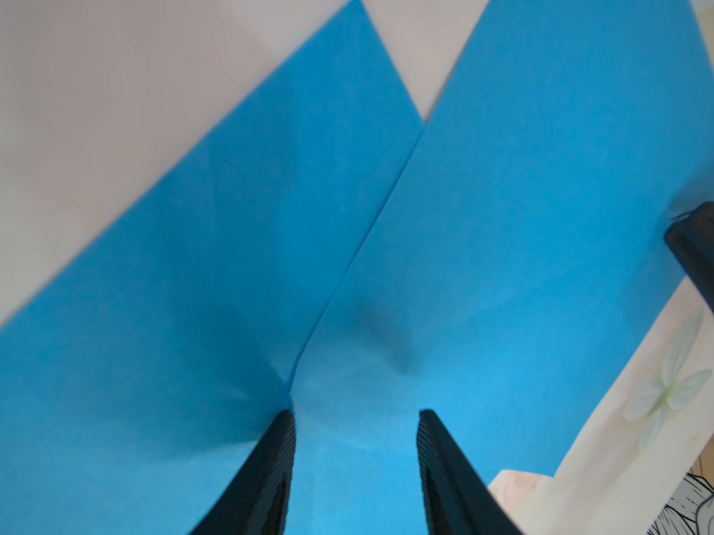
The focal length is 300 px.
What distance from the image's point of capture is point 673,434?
0.790 feet

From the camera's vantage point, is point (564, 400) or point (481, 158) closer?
point (481, 158)

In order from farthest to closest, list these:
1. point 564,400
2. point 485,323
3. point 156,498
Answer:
point 564,400 > point 485,323 > point 156,498

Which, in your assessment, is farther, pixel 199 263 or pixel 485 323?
pixel 485 323

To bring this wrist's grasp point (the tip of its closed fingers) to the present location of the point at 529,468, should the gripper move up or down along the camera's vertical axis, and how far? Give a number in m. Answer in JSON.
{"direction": "down", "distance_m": 0.054}

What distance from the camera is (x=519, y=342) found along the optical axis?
0.12m

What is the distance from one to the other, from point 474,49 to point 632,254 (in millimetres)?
118

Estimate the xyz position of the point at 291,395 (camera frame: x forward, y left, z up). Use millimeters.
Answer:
(94, 20, -37)

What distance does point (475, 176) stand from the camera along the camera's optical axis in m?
0.09

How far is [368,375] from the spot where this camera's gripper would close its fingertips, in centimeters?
1.5

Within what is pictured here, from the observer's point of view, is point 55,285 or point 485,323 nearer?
point 55,285

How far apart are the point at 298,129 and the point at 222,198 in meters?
0.02

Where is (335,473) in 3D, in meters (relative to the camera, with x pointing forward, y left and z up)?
(0.112, 0.008, -0.071)

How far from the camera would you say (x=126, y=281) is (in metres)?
0.07

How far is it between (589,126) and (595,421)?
16.2 centimetres

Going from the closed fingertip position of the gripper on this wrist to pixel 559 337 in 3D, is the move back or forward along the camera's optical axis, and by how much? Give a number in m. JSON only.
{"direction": "forward", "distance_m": 0.036}

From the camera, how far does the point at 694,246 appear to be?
13.6 cm

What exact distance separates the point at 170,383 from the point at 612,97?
0.526 ft

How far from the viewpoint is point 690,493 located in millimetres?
361

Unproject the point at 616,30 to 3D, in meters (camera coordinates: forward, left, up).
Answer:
(0.093, -0.083, 0.071)

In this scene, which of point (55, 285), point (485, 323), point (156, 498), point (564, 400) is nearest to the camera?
point (55, 285)

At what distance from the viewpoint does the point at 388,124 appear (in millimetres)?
76

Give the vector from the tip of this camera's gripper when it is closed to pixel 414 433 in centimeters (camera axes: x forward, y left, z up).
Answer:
(2.3, -2.2, -1.3)

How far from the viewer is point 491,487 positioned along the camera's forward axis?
0.15 meters

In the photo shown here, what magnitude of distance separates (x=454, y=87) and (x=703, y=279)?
0.16 m

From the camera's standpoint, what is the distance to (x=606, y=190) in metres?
0.11

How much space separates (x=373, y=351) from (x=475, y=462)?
0.09 metres
